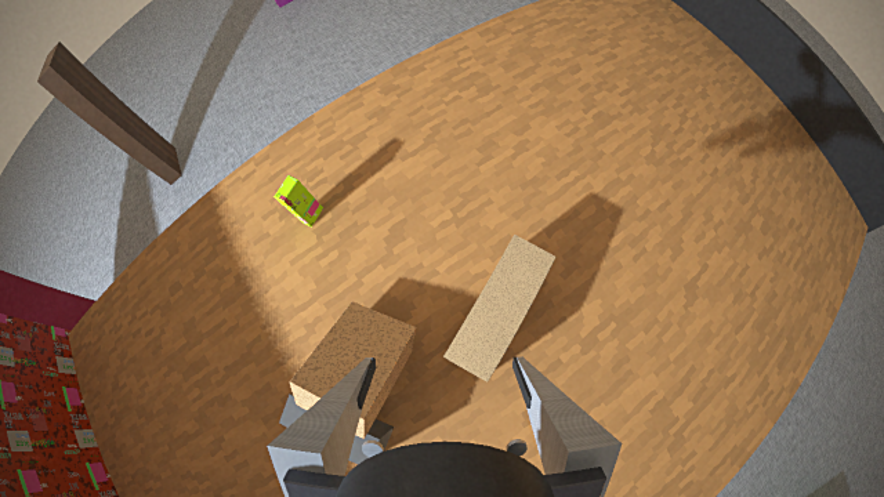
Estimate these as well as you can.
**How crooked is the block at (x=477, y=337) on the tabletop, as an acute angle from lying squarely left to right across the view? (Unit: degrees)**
59°

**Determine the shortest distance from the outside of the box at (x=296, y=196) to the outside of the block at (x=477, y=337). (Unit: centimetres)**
23.9 cm

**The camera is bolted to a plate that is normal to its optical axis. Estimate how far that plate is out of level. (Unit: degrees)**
18°

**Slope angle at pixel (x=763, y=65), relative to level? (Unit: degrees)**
90°

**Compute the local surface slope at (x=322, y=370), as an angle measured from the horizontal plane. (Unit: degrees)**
38°

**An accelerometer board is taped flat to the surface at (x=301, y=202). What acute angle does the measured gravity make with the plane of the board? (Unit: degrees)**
0°

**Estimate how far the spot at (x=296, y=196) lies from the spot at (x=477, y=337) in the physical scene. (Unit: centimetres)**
26.0 cm

